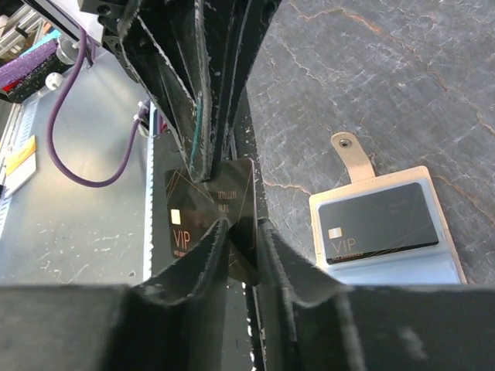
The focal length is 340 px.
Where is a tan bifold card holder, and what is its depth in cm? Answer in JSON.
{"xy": [383, 239], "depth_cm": 26.3}
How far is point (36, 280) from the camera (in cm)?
47.6
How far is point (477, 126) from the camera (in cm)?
27.3
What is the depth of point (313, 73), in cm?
38.6
